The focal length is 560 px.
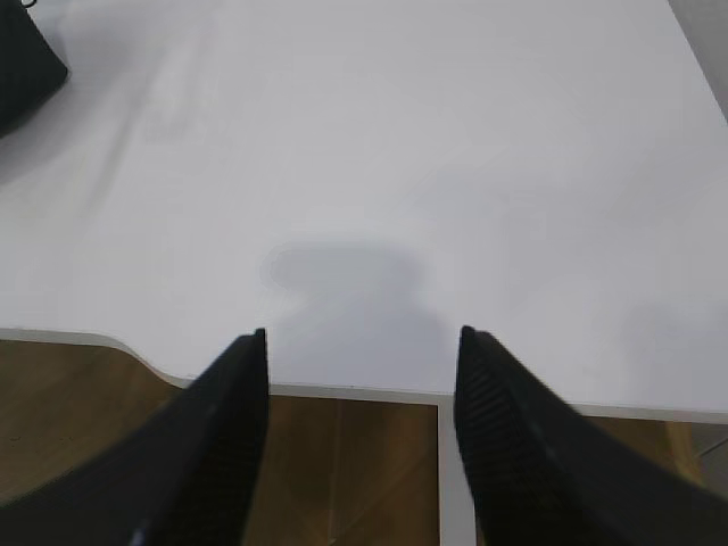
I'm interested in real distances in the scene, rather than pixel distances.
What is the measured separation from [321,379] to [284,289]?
6.7cm

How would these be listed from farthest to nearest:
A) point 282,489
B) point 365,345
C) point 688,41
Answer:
point 282,489, point 688,41, point 365,345

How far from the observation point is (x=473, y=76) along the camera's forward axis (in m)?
0.50

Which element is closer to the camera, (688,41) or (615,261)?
(615,261)

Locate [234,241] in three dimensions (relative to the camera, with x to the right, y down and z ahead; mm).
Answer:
(-91, -7, 386)

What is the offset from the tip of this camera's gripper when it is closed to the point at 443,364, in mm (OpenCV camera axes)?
(48, 43, 220)

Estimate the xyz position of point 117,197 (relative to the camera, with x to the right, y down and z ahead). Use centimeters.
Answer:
(-17.8, -3.9, 40.3)

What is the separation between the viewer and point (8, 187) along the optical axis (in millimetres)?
402

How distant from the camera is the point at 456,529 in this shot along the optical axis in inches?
41.63

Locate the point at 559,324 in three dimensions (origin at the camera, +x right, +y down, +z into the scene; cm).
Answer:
(12.4, 4.7, 36.0)

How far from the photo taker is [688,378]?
342 millimetres

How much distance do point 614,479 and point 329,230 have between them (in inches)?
13.18

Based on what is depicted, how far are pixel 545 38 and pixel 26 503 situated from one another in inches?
22.41

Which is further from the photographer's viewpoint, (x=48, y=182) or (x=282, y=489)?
(x=282, y=489)

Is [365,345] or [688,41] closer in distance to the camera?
[365,345]

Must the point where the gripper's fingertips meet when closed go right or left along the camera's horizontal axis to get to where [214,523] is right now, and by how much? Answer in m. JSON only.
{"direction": "left", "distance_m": 0.021}

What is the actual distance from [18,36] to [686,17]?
1.980 ft

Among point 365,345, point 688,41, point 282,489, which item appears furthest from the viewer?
point 282,489

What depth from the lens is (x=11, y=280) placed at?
36.0cm

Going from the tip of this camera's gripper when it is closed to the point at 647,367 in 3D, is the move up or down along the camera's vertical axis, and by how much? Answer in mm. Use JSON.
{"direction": "down", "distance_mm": 46}

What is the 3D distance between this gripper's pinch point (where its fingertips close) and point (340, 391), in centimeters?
22.2

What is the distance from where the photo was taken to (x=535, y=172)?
436 millimetres

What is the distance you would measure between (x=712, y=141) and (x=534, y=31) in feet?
0.63

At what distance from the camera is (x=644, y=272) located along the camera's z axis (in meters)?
0.39

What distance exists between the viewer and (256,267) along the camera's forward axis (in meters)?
0.38

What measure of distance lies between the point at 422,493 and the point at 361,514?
0.13m

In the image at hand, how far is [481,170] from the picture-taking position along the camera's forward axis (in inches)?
17.12
